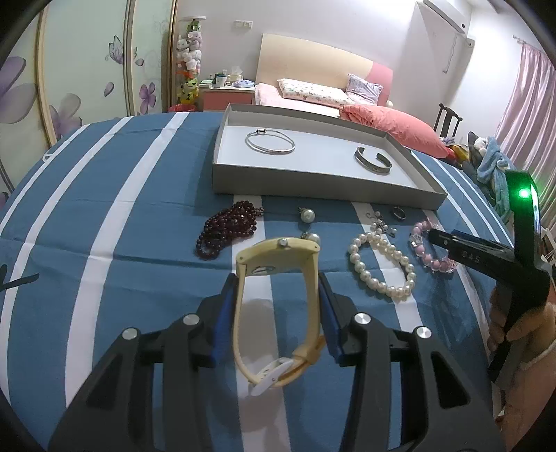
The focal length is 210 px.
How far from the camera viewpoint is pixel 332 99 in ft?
4.936

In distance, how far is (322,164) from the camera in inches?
10.74

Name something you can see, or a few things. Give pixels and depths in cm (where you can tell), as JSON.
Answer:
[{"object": "blue-and-white striped table", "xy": [121, 243], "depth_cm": 14.4}, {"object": "silver bangle", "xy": [270, 141]}, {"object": "grey tray", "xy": [323, 189], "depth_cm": 20.9}, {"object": "cuff", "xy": [374, 160]}, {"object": "yellow wristwatch", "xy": [278, 298], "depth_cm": 14.1}, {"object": "pearl bracelet", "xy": [382, 267]}]

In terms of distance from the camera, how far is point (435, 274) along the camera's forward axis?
17.9 centimetres

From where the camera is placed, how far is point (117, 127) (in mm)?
283

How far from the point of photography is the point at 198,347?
6.4cm

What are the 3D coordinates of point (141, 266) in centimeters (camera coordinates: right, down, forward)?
(-10.2, 3.0, 13.6)

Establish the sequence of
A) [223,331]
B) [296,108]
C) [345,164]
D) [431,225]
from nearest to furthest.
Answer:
[223,331], [431,225], [345,164], [296,108]

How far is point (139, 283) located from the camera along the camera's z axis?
12.7 centimetres

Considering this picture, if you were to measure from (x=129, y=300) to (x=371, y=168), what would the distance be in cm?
33.3

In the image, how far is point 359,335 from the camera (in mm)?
69

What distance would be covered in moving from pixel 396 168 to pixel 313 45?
194.8 centimetres

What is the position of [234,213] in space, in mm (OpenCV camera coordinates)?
(-35, -11, 177)

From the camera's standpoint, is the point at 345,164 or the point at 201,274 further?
the point at 345,164

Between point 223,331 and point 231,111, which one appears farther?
point 231,111

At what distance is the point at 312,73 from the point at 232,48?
795 mm

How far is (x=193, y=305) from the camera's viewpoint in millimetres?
127

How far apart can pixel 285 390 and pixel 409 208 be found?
0.850ft
